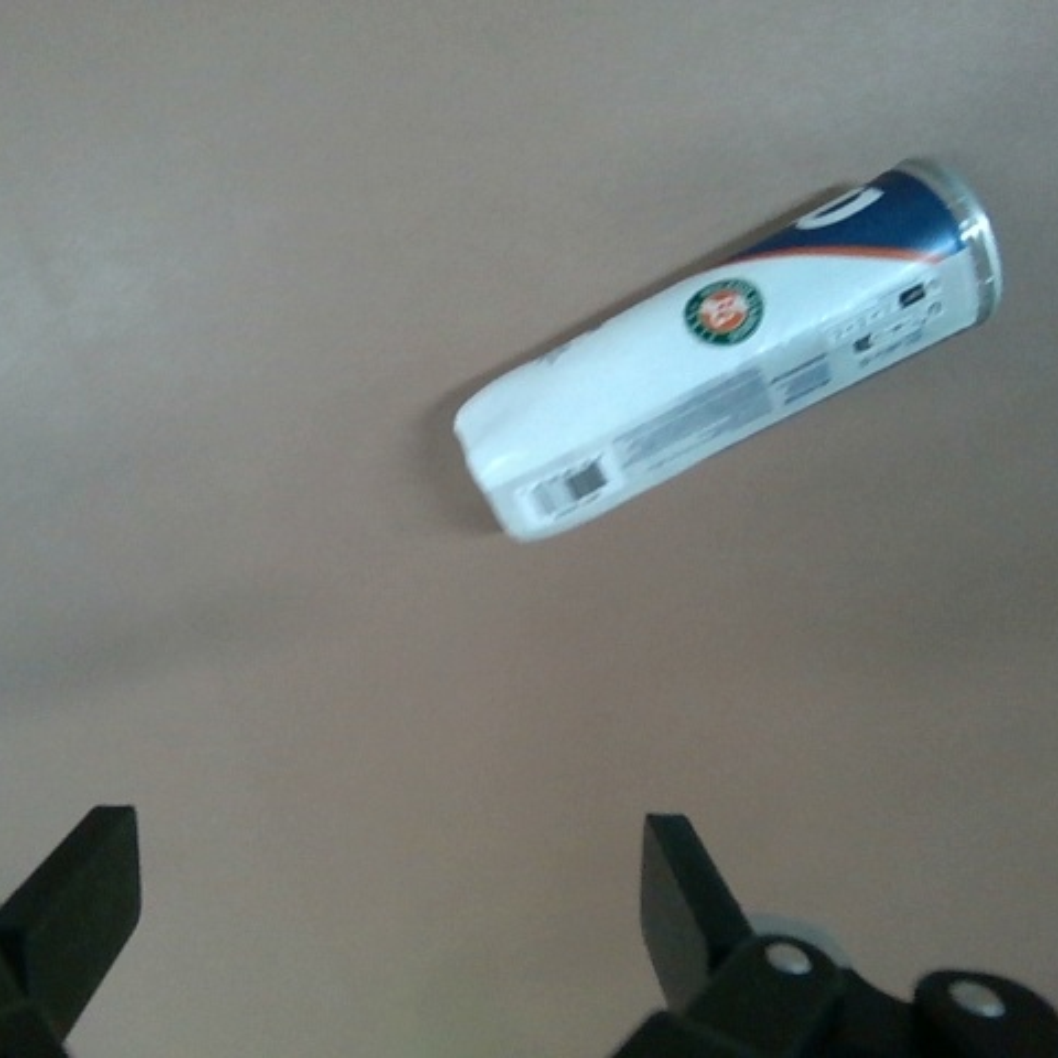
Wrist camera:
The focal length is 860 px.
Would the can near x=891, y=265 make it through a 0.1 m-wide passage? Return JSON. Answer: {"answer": true}
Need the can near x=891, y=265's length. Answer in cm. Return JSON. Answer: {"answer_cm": 21.8}
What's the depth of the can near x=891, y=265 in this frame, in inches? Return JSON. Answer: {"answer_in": 12.8}
